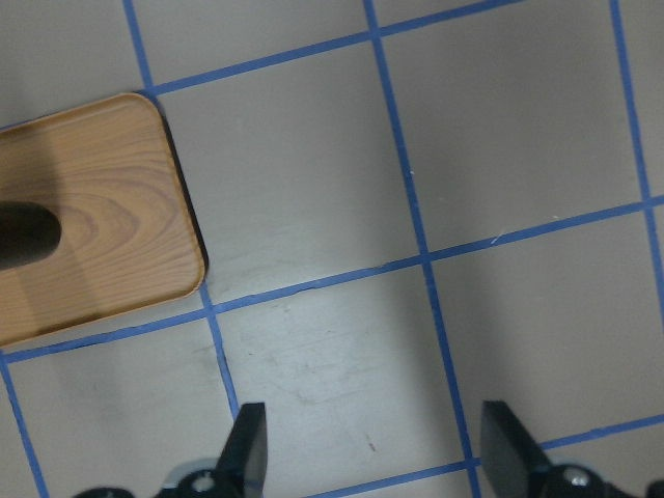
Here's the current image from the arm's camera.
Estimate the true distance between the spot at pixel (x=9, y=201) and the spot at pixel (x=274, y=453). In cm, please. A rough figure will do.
39 cm
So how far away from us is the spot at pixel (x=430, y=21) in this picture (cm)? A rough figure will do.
49 cm
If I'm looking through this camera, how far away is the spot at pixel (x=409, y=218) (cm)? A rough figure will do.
51 cm
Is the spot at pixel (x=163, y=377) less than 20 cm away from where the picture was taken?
No
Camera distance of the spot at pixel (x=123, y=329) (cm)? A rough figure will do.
53 cm
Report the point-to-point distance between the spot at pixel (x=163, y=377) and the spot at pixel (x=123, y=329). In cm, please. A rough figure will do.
7 cm
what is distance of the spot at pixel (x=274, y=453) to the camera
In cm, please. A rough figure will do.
54 cm
